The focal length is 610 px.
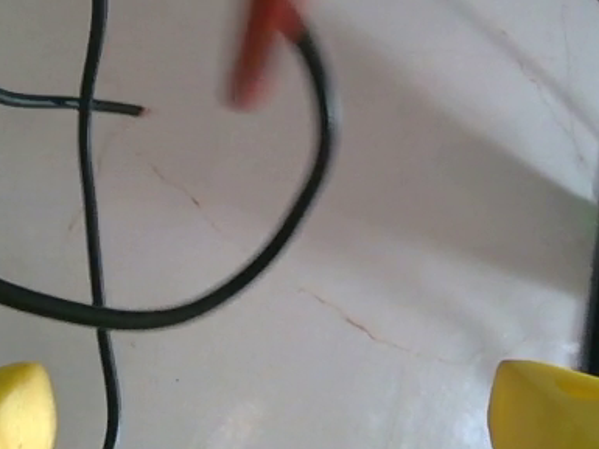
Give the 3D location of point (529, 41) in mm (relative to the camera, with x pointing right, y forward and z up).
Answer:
(152, 405, 122)

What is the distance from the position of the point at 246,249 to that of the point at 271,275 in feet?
0.041

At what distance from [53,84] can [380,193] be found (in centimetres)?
13.8

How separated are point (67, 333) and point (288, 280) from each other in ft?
0.257

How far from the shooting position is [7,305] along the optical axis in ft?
0.495

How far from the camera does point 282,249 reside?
0.685 ft

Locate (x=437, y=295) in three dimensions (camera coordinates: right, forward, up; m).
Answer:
(0.057, 0.260, -0.029)

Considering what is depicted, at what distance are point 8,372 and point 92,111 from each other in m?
0.117

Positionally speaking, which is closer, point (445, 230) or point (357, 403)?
point (357, 403)

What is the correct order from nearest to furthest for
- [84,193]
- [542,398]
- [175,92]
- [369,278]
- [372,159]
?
1. [542,398]
2. [84,193]
3. [175,92]
4. [369,278]
5. [372,159]

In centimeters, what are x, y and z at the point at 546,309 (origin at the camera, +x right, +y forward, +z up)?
(11.9, 30.7, -4.1)

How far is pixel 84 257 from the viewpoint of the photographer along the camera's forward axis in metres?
0.171

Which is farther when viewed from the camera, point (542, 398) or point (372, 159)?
point (372, 159)

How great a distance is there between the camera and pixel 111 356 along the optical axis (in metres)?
0.167

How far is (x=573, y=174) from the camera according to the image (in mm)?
375

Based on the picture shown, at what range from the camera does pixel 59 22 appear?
189 millimetres

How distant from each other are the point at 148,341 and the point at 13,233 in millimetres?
48

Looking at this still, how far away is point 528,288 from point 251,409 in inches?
6.71

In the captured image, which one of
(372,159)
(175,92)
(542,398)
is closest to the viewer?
(542,398)

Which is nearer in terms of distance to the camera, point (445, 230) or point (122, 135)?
point (122, 135)

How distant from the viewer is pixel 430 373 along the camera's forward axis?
0.794 feet

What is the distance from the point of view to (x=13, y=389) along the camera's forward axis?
0.269 feet

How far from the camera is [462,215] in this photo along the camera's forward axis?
0.290m
